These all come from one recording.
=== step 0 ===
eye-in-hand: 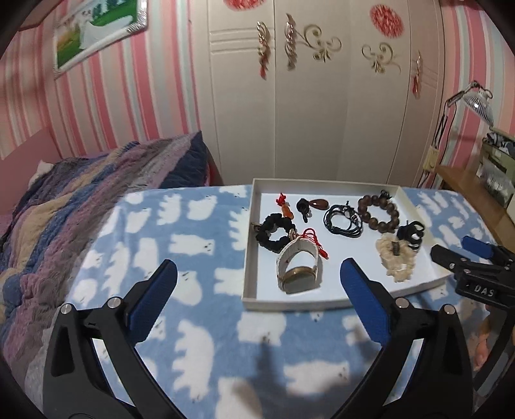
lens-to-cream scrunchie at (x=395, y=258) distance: 24.9 centimetres
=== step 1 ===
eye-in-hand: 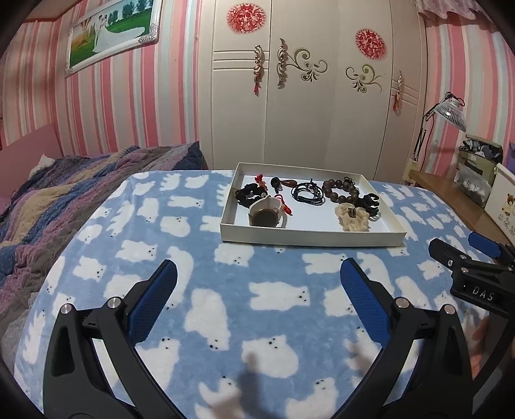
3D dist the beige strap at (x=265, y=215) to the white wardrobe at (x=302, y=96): 96.1 centimetres
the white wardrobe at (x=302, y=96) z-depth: 98.8 centimetres
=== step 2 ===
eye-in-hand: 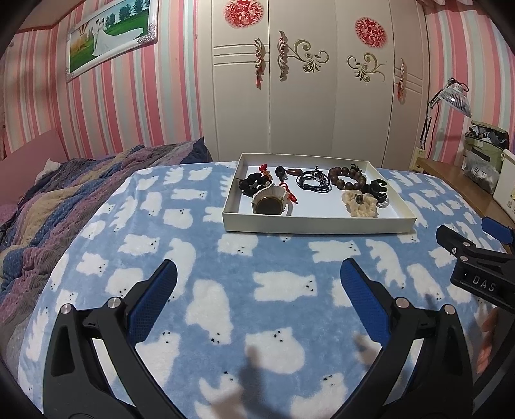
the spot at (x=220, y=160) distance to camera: 120.9 centimetres
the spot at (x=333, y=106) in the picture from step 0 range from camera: 90.6 centimetres
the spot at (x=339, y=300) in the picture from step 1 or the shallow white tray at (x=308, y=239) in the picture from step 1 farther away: The shallow white tray at (x=308, y=239) in the picture from step 1
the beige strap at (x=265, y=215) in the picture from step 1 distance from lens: 30.9 centimetres
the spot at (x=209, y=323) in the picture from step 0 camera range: 20.3 centimetres
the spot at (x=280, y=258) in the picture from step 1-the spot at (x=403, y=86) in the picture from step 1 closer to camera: The spot at (x=280, y=258) in the picture from step 1
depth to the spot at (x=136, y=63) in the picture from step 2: 121.9 centimetres
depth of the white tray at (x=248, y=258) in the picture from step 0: 24.8 centimetres
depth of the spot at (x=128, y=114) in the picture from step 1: 148.2 centimetres
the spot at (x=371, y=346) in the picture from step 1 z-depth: 16.0 centimetres
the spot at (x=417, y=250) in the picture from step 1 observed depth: 29.0 centimetres
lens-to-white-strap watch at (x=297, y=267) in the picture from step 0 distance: 22.0 centimetres
